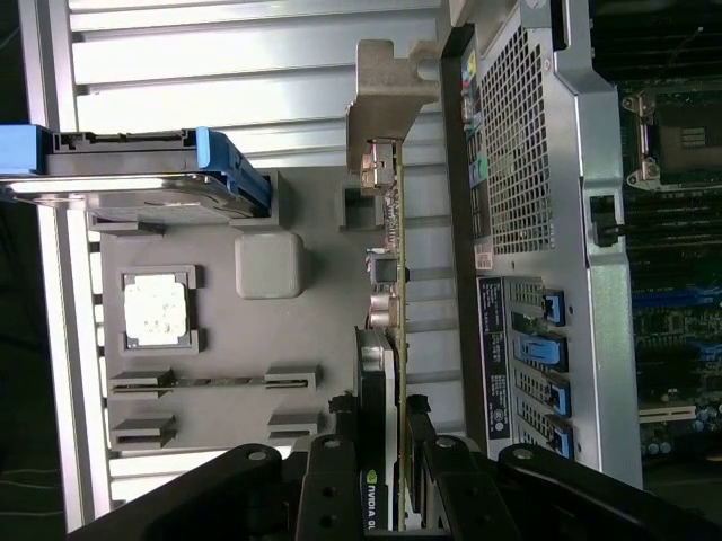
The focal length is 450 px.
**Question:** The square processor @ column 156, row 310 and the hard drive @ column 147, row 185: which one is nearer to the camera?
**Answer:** The hard drive.

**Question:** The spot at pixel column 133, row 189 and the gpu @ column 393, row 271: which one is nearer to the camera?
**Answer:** The gpu @ column 393, row 271.

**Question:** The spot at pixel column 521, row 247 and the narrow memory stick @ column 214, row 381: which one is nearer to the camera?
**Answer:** The spot at pixel column 521, row 247.

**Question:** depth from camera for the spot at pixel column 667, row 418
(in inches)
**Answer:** 12.2 in.

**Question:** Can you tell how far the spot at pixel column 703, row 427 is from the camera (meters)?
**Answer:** 0.320 m.

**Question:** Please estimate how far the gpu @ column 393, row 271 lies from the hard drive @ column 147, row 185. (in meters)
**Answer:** 0.113 m.

